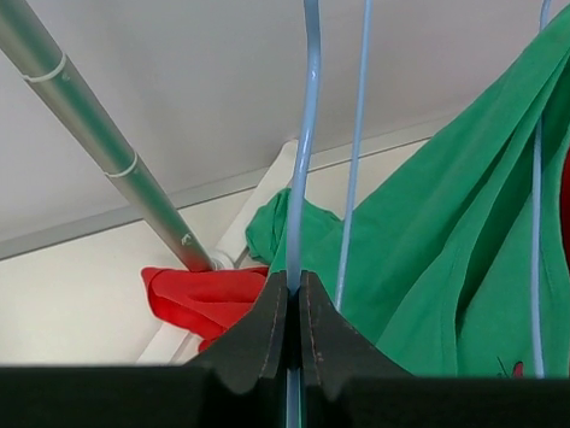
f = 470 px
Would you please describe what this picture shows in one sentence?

Green and red cloths hang near a metal pole and some thin bluish rods, with a dark gripper at the bottom and a pale wall and floor behind.

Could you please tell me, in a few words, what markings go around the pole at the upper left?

Thin, pale rings

Nearer to camera: the point at pixel (62, 72), or the spot at (197, 350)? Reply in plain English.

Comparing the point at pixel (62, 72) with the spot at (197, 350), the nearer to the camera is the point at pixel (62, 72).

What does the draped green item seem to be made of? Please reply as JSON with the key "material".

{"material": "fabric"}

